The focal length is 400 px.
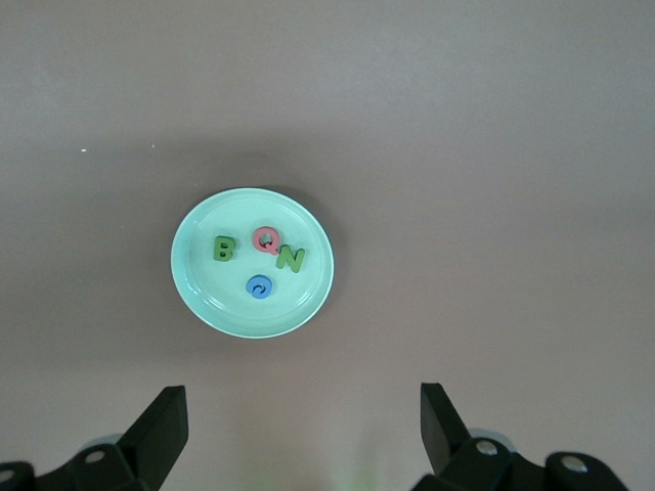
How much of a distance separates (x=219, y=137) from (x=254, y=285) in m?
0.187

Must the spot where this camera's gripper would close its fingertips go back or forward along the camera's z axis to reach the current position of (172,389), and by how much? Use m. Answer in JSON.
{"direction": "back", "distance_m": 0.021}

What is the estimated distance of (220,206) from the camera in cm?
47.7

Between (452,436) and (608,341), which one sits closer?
(452,436)

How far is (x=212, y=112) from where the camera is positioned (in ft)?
1.471

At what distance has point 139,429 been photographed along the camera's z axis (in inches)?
4.61

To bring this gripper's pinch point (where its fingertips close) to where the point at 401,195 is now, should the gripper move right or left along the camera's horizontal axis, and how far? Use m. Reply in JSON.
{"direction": "right", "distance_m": 0.099}

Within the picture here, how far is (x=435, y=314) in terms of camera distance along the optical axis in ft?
1.770

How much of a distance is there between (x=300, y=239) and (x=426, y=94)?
225 millimetres

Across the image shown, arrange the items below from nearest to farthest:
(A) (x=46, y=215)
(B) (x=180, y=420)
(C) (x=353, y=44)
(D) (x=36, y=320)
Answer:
1. (B) (x=180, y=420)
2. (C) (x=353, y=44)
3. (A) (x=46, y=215)
4. (D) (x=36, y=320)

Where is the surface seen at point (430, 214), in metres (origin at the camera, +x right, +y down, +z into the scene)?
(0.125, -0.041, 0.493)

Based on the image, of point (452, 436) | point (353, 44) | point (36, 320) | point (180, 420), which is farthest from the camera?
point (36, 320)

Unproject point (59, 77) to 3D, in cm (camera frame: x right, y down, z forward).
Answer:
(-29.8, -18.8, 43.3)

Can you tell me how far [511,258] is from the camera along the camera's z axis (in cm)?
51.5

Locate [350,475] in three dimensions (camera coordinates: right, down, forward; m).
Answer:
(0.033, 0.367, 0.632)

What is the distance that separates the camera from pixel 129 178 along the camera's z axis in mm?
471

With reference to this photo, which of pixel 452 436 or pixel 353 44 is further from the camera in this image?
pixel 353 44

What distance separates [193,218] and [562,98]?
0.449 m

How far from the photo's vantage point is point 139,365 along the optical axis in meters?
0.557

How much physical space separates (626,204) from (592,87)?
15.5cm

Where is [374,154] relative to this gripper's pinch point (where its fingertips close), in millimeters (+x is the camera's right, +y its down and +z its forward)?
(63, -169, 304)

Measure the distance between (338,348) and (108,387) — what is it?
1.105 feet

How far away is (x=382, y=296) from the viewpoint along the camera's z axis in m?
0.529

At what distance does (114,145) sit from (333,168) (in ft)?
0.842

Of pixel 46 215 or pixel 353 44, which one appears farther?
pixel 46 215

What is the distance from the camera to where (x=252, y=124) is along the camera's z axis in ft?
1.490

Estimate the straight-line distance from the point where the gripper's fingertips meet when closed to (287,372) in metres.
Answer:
0.422
